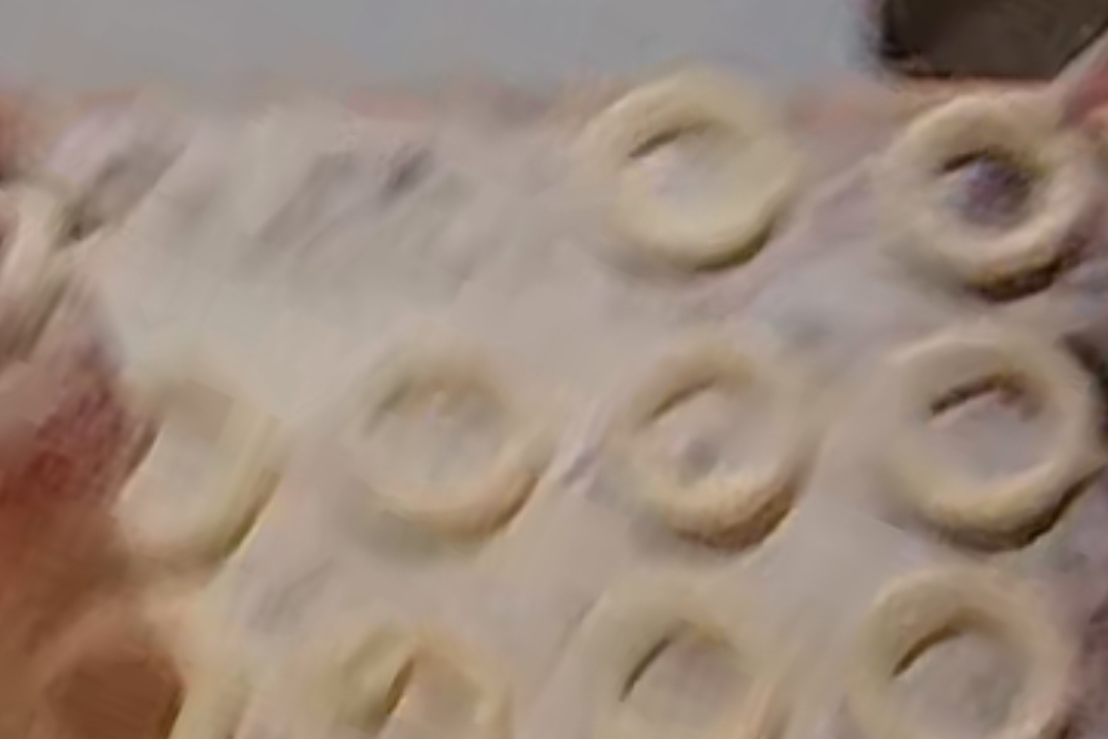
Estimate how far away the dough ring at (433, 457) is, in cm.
59.3
